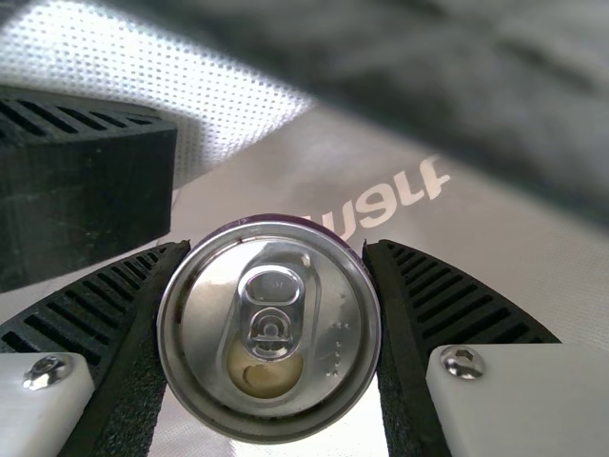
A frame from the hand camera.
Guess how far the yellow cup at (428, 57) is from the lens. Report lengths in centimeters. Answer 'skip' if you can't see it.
skip
Find the purple can. Give the pixel, then the depth in centimeters. Answer 'skip' if you can't see it.
(272, 328), 9.0 cm
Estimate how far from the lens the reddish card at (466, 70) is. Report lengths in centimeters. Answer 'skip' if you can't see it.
skip
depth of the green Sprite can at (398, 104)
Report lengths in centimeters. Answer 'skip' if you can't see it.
skip
